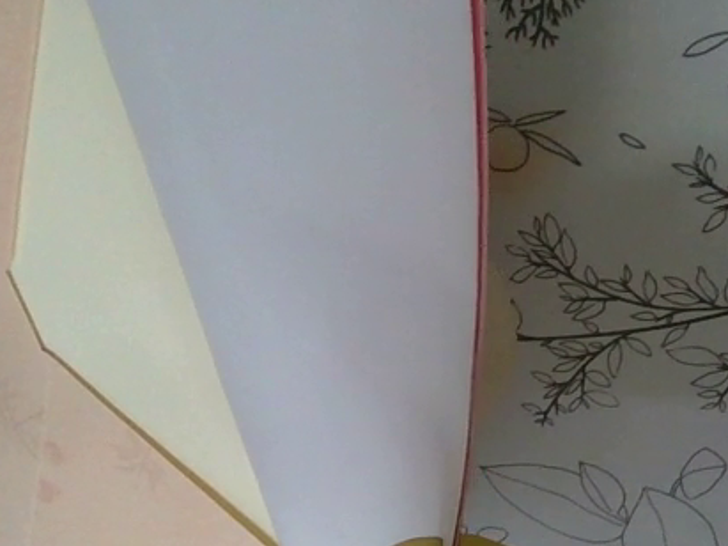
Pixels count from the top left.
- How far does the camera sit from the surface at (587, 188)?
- I'd say 9.3 cm.
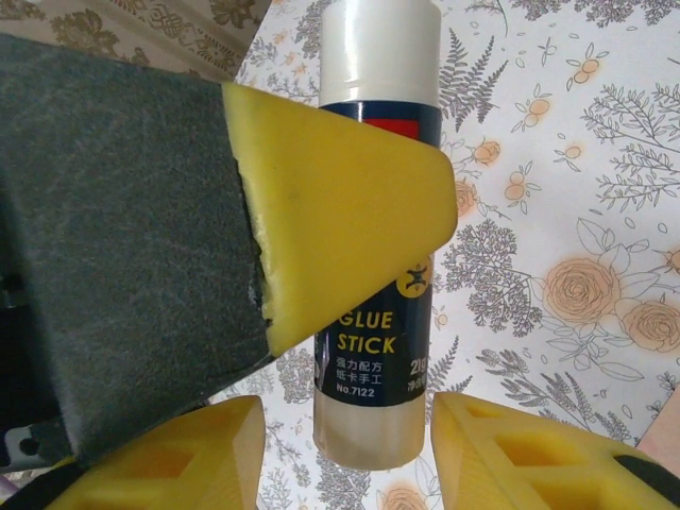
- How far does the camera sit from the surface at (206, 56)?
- I'd say 60.0 cm.
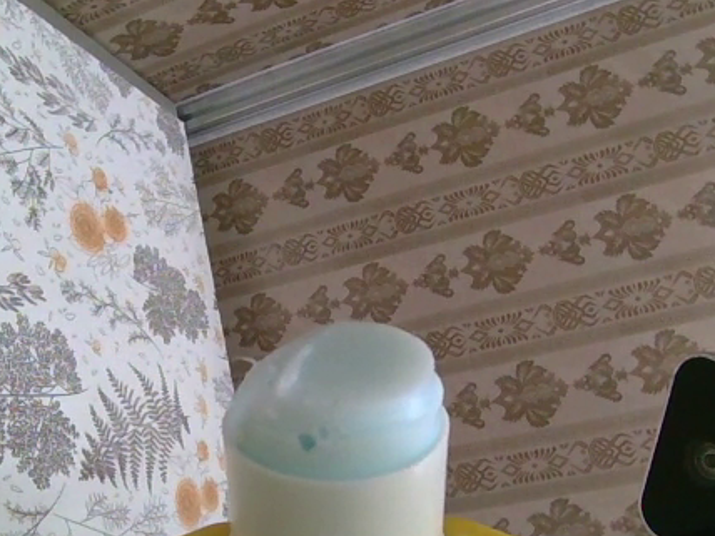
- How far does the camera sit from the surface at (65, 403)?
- I'd say 41.3 cm.
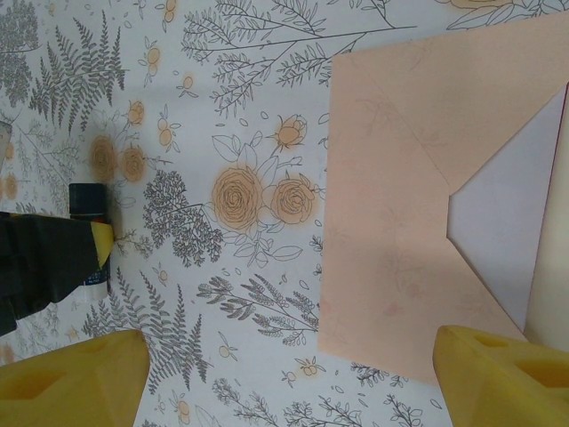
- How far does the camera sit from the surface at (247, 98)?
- I'd say 21.3 cm.
